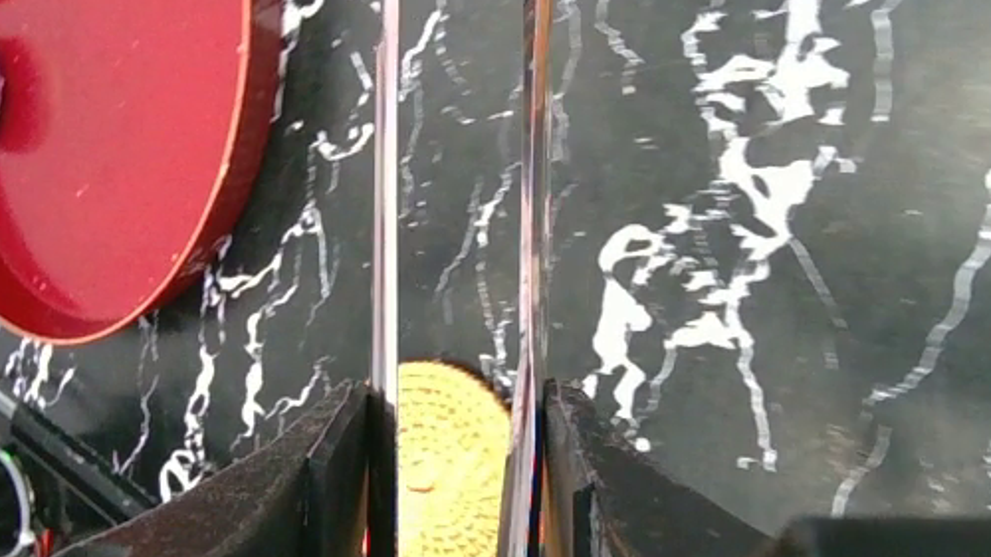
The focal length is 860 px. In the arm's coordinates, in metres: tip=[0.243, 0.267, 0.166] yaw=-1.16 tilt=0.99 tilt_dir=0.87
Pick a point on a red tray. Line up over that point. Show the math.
Red tray: pixel (127, 20)
Where the gripper would land: (736, 341)
Offset right in the picture ≈ -0.300 m
Offset up in the picture ≈ 0.150 m
Picture right, in the arm's axes = (cos(yaw), sin(yaw)) = (cos(-1.16), sin(-1.16)) = (0.399, -0.917)
Picture up, in the arm's axes = (-sin(yaw), cos(yaw)) = (0.917, 0.399)
Move = offset right × picture right + offset up × picture up = -0.300 × (0.399, -0.917) + 0.150 × (0.917, 0.399) = (0.018, 0.335) m
Target = tip + move = (0.243, 0.267) + (0.018, 0.335) = (0.261, 0.602) m
Length of the move = √(0.018² + 0.335²) = 0.335 m
Lined up already (within 0.02 m)? 0.335 ≥ 0.02, so no
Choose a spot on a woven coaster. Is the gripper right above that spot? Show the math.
Woven coaster: pixel (452, 417)
Where the gripper would land: (736, 341)
Offset right in the picture ≈ -0.108 m
Offset up in the picture ≈ -0.032 m
Picture right, in the arm's axes = (cos(yaw), sin(yaw)) = (cos(-1.16), sin(-1.16)) = (0.399, -0.917)
Picture up, in the arm's axes = (-sin(yaw), cos(yaw)) = (0.917, 0.399)
Move = offset right × picture right + offset up × picture up = -0.108 × (0.399, -0.917) + (-0.032) × (0.917, 0.399) = (-0.072, 0.086) m
Target = tip + move = (0.243, 0.267) + (-0.072, 0.086) = (0.171, 0.353) m
Length of the move = √((-0.072)² + 0.086²) = 0.112 m
Lined up (within 0.02 m)? 0.112 ≥ 0.02, so no
